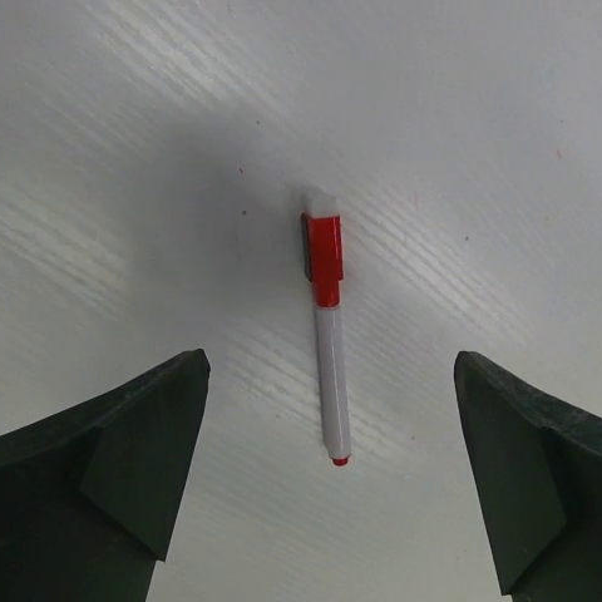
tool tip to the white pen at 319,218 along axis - 4.8cm
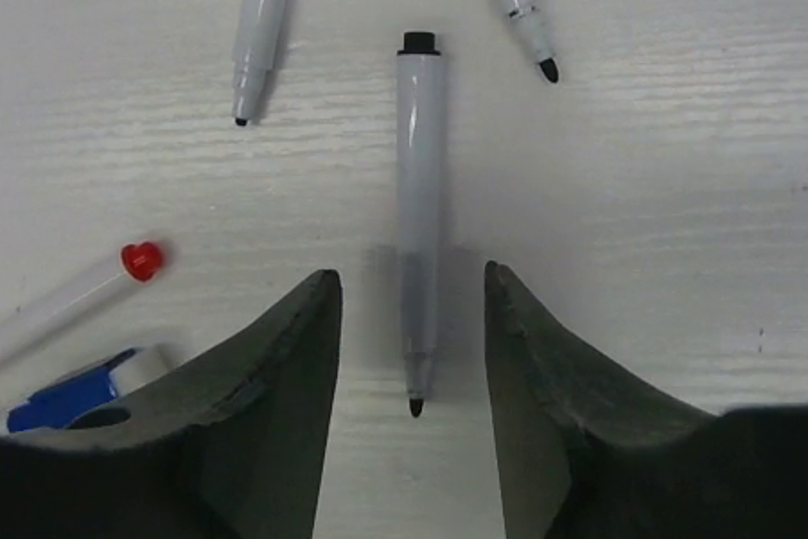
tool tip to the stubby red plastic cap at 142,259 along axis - 1.4cm
